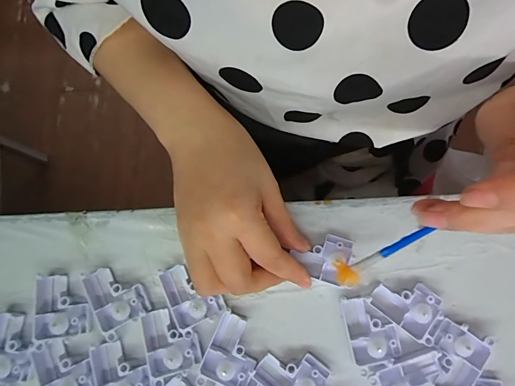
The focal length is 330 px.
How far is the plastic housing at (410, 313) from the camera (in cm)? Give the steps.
Endpoints: (379, 285), (433, 325)
Physical size ≈ 4.9 cm
Size in the image = √((433 − 379)² + (325 − 285)²) = 67 px
Distance from the camera = focal length × physical size / size in the image = 330 × 4.9 / 67 = 24.1 cm
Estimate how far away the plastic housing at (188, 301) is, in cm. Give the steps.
Endpoints: (177, 265), (202, 320)
Physical size ≈ 4.5 cm
Size in the image = √((202 − 177)² + (320 − 265)²) = 60 px
Distance from the camera = focal length × physical size / size in the image = 330 × 4.5 / 60 = 24.8 cm
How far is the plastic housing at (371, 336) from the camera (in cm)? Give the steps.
Endpoints: (356, 298), (375, 372)
Physical size ≈ 5.6 cm
Size in the image = √((375 − 356)² + (372 − 298)²) = 76 px
Distance from the camera = focal length × physical size / size in the image = 330 × 5.6 / 76 = 24.3 cm
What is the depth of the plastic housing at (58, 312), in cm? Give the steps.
Endpoints: (62, 275), (62, 337)
Physical size ≈ 4.6 cm
Size in the image = 337 − 275 = 62 px
Distance from the camera = focal length × physical size / size in the image = 330 × 4.6 / 62 = 24.5 cm
